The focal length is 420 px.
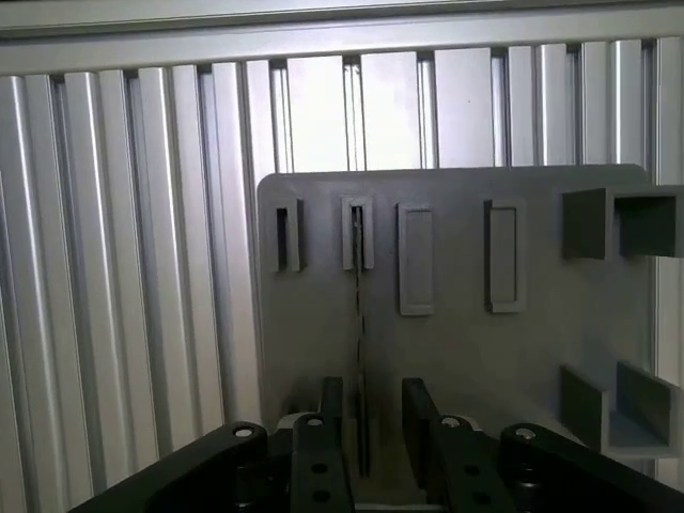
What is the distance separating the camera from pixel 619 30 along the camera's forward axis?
223 mm

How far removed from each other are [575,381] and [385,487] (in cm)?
11.7

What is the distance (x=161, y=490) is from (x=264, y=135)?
0.188 metres

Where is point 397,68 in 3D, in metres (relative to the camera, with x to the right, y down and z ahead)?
(0.030, -0.104, 0.225)

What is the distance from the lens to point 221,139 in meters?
0.229

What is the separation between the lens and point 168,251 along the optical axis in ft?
0.763

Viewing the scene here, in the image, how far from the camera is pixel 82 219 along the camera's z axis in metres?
0.232

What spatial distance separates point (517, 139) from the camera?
0.746 ft

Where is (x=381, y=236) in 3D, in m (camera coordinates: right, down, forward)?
(0.021, -0.013, 0.222)

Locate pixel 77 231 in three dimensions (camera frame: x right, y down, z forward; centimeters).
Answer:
(-14.9, -1.7, 23.5)

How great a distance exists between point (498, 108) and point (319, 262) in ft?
0.423

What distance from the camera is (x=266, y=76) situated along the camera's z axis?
226 mm

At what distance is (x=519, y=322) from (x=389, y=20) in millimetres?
178

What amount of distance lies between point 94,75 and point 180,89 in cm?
4.8

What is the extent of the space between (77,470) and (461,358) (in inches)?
9.00

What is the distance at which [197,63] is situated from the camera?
226 mm

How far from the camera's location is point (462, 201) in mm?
222

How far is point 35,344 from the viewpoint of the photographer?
9.29 inches
